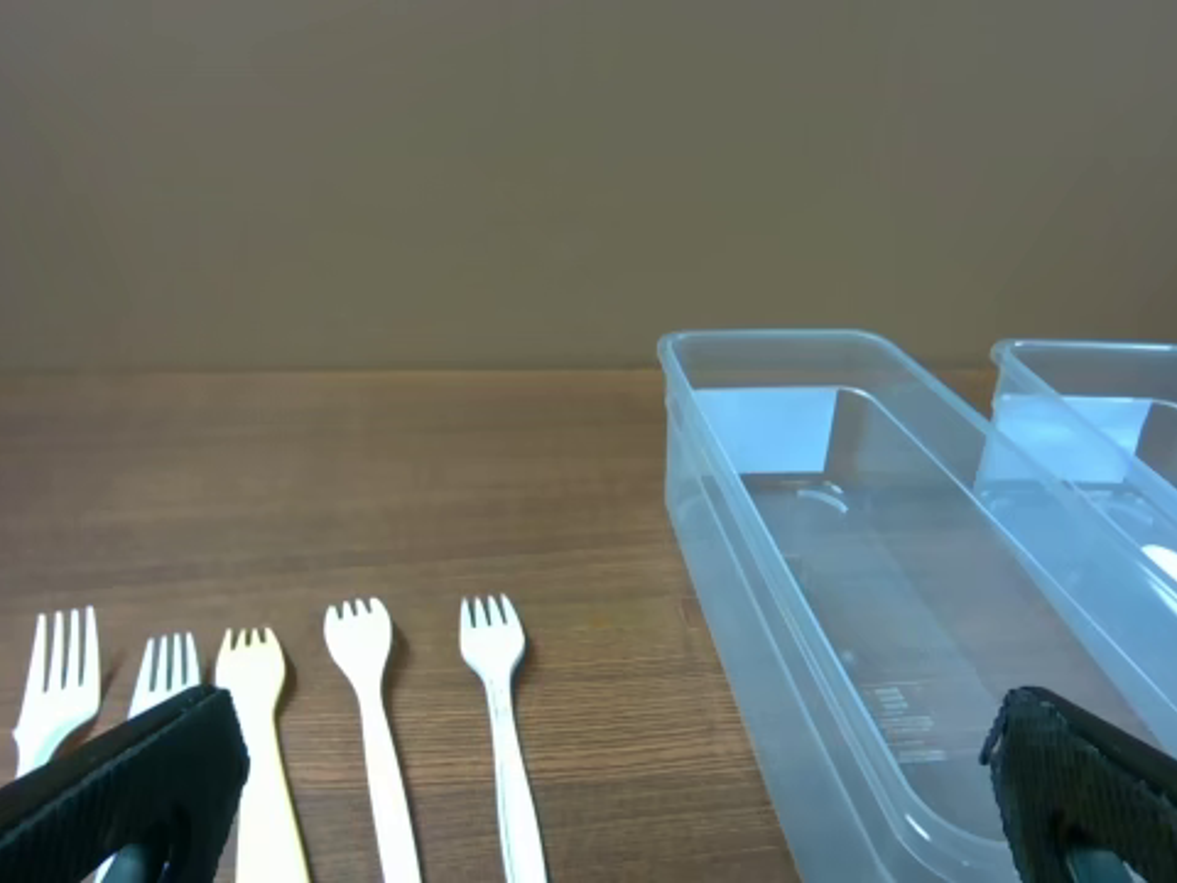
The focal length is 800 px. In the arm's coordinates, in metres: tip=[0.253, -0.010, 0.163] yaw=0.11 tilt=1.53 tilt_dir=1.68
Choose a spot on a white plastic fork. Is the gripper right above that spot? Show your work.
White plastic fork: pixel (64, 685)
Going straight down, the gripper lands: below the image
Offset right in the image ≈ -0.222 m
Offset up in the image ≈ 0.172 m
Image right, in the arm's axes = (cos(yaw), sin(yaw)) = (cos(0.11), sin(0.11)) = (0.994, 0.110)
Image up, in the arm's axes = (-sin(yaw), cos(yaw)) = (-0.110, 0.994)
Move = offset right * image right + offset up * image up = -0.222 * (0.994, 0.110) + 0.172 * (-0.110, 0.994) = (-0.240, 0.147) m
Goal = tip + move = (0.253, -0.010) + (-0.240, 0.147) = (0.013, 0.137) m
Distance to move = sqrt((-0.240)^2 + 0.147^2) = 0.281 m
Lined up (within 0.02 m)? 0.281 >= 0.02, so no
